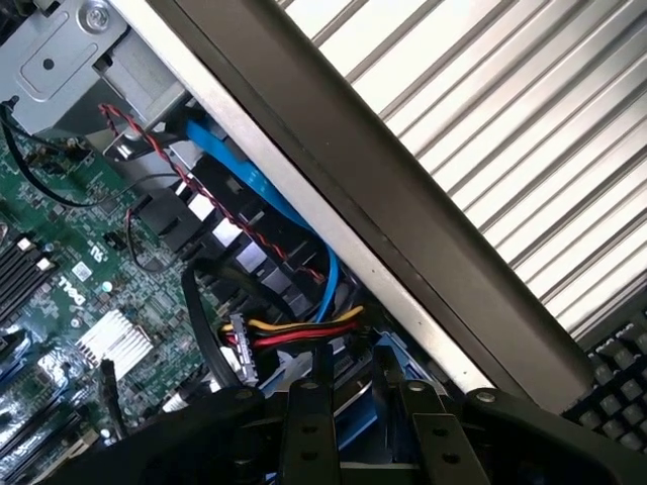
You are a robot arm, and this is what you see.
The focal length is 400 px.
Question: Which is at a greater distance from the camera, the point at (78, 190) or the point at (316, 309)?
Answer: The point at (78, 190) is further.

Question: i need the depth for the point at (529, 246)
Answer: Maybe 332 mm.

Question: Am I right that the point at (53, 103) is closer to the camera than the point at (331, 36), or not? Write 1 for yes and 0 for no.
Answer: 1

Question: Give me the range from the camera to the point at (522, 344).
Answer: 158 mm from the camera.

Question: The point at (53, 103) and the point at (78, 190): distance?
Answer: About 103 mm.

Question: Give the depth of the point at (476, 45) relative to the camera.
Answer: 317 mm or so.

